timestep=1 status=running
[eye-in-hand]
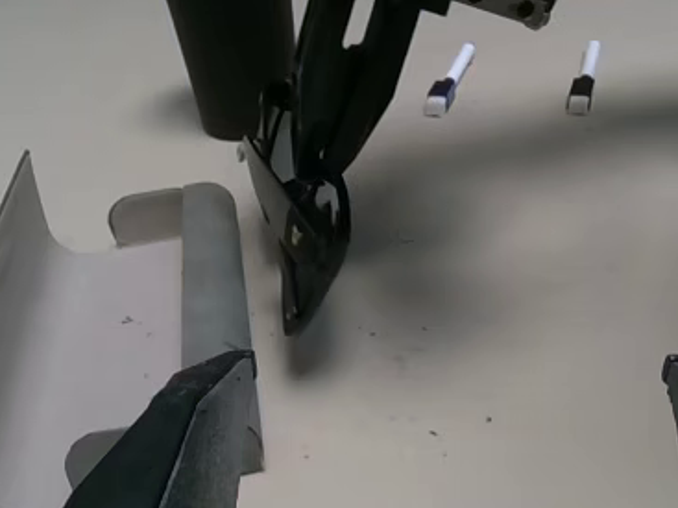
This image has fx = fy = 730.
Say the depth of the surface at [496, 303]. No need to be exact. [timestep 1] Roughly 27 cm from the viewpoint.
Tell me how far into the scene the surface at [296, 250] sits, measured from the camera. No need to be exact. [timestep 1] 23 cm.
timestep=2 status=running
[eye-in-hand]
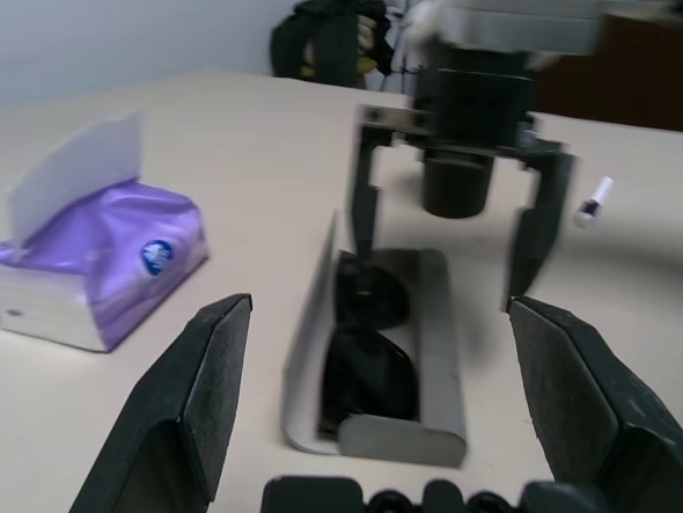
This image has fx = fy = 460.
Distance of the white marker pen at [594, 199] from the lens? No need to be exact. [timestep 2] Maybe 41 cm.
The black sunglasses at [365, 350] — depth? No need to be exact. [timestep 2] The black sunglasses at [365, 350] sits about 23 cm away.
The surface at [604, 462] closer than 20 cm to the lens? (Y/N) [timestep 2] Y
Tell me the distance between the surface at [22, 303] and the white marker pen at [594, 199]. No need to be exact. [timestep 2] approx 45 cm
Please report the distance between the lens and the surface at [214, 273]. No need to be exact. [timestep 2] The depth is 34 cm.
